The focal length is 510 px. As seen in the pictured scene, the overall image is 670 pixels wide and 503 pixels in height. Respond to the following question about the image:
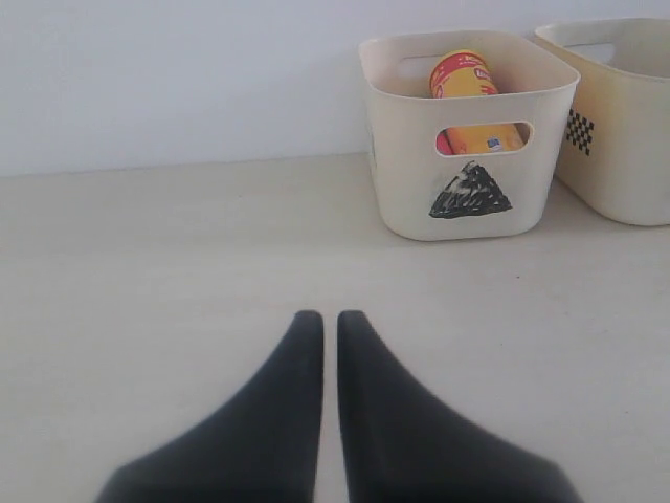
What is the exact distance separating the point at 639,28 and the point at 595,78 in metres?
0.190

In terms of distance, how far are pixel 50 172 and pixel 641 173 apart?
0.676 meters

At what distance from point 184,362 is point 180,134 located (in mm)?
368

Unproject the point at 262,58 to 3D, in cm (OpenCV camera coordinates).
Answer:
(-8.4, -20.2, 61.5)

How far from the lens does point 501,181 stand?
451mm

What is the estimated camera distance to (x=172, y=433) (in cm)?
32.6

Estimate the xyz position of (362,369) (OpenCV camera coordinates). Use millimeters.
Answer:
(5, 24, 87)

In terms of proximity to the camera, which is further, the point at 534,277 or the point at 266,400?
the point at 534,277

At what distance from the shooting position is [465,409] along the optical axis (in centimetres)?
32.8

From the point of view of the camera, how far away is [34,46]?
0.594m

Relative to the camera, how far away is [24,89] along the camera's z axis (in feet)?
2.033

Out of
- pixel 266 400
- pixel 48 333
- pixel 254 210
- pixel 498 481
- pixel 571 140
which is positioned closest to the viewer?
pixel 498 481

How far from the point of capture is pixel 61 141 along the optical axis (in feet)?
2.160

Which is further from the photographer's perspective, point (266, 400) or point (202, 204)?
point (202, 204)

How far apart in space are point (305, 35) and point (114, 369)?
0.417m

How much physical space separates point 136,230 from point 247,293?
7.07 inches

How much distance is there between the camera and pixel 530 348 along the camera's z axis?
0.369 metres

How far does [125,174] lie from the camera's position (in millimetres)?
671

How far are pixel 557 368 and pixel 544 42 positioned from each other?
0.353m

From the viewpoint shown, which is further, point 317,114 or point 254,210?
point 317,114

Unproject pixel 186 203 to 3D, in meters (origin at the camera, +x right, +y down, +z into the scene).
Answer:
(-0.168, -0.028, 0.593)

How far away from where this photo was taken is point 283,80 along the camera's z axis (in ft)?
2.068

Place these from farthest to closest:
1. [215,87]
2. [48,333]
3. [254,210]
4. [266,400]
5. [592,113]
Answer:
[215,87]
[254,210]
[592,113]
[48,333]
[266,400]
